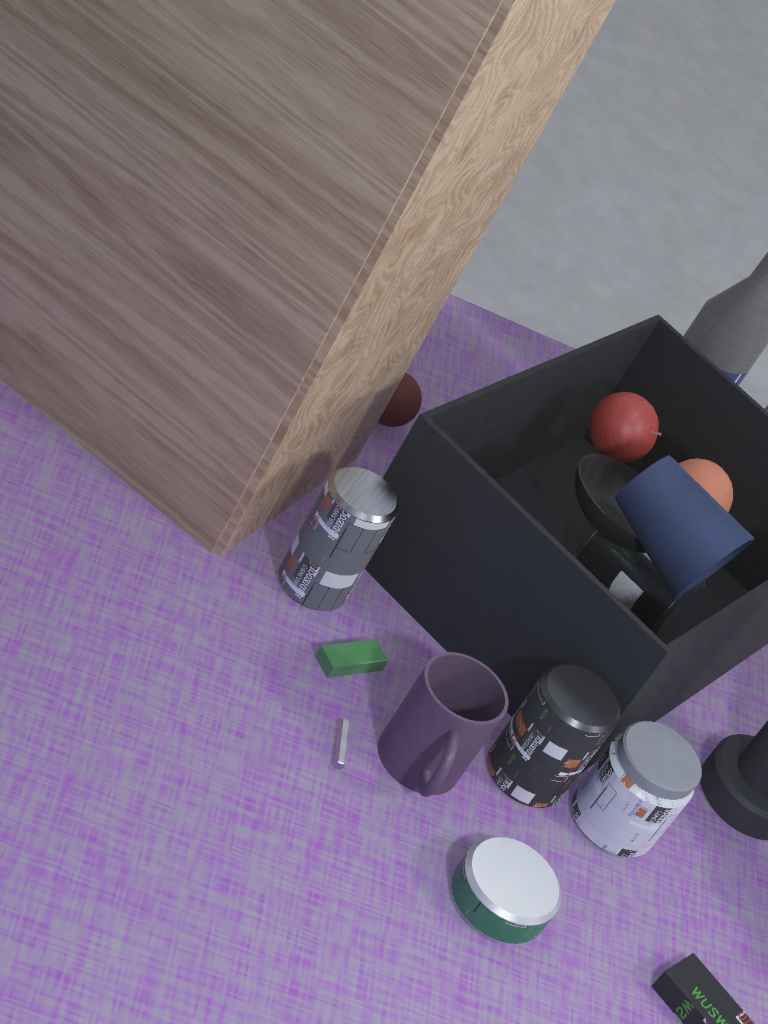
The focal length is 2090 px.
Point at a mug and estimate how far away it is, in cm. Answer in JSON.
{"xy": [436, 734], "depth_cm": 168.8}
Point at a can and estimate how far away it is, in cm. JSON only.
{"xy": [553, 735], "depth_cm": 171.7}
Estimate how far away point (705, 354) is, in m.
2.116
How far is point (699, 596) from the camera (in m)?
2.000
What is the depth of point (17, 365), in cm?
186.3
